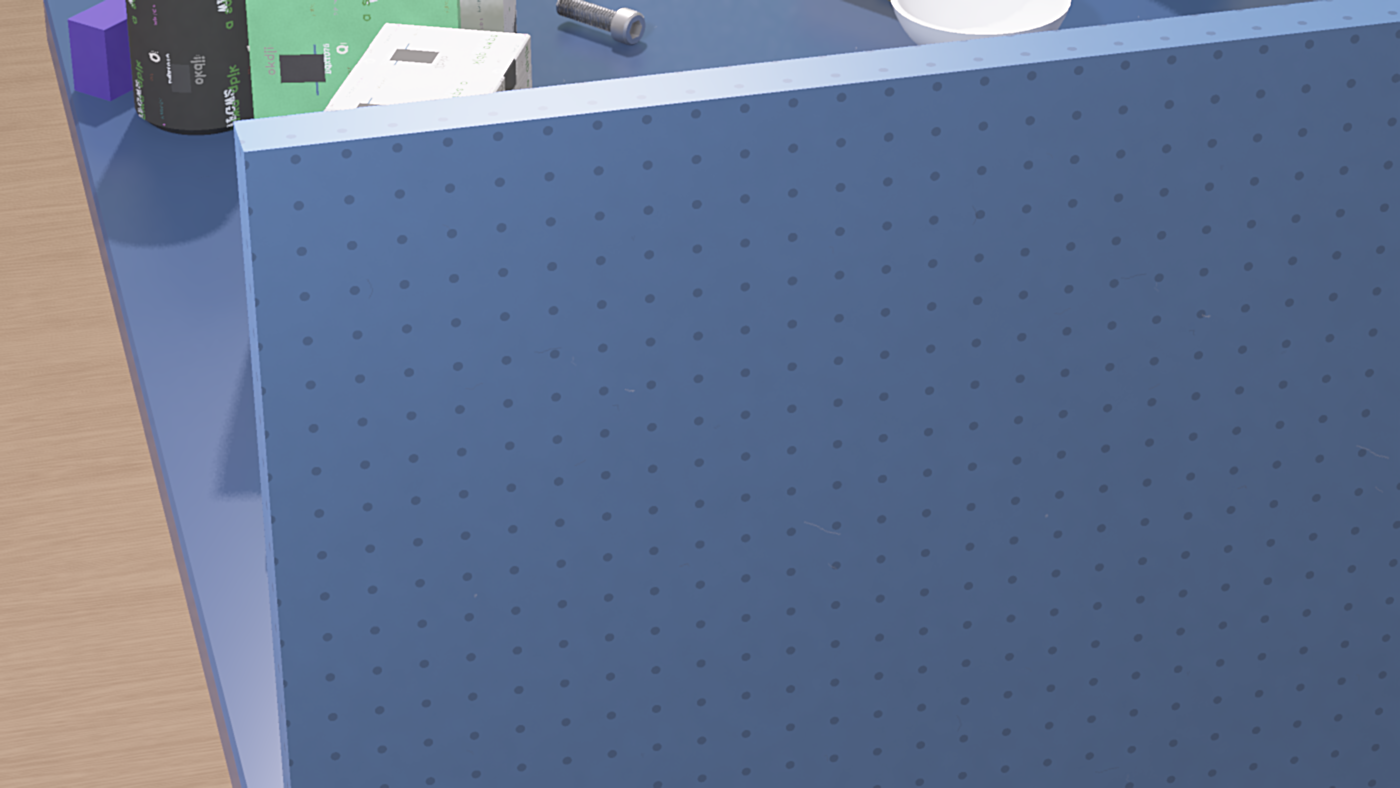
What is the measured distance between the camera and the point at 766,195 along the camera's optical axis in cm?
106.6

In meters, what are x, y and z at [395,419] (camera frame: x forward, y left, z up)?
(1.071, 0.087, -0.007)

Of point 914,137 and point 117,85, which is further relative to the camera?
point 117,85

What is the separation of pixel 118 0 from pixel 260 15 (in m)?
0.30

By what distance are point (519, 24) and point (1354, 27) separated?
102.1 centimetres

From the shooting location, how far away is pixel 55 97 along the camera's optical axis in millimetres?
4044

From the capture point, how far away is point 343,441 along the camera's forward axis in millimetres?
1070

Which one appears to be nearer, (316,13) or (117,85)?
(316,13)

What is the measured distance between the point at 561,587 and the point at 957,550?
123 millimetres

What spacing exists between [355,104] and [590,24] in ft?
1.58

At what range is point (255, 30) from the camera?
5.637 ft

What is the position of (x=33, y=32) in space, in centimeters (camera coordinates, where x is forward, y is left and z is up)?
(419.7, 74.6, 40.4)

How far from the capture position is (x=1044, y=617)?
1.16 m

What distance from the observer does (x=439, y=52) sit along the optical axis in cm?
162.6

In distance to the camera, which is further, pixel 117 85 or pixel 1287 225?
pixel 117 85

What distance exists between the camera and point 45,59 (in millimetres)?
4132

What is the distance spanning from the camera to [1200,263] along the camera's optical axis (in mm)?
1113
